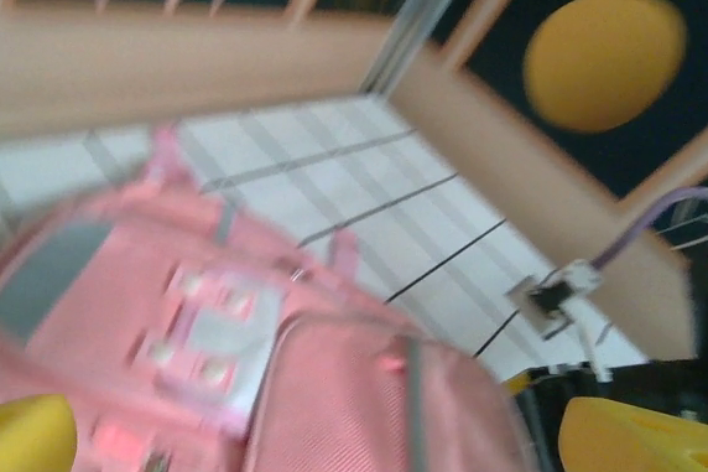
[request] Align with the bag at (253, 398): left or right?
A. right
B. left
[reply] B
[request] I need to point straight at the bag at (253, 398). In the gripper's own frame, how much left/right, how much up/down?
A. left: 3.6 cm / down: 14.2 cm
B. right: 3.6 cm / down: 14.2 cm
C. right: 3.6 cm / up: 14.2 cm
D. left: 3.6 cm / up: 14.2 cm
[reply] A
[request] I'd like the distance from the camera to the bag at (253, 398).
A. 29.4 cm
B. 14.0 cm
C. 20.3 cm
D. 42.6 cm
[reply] A
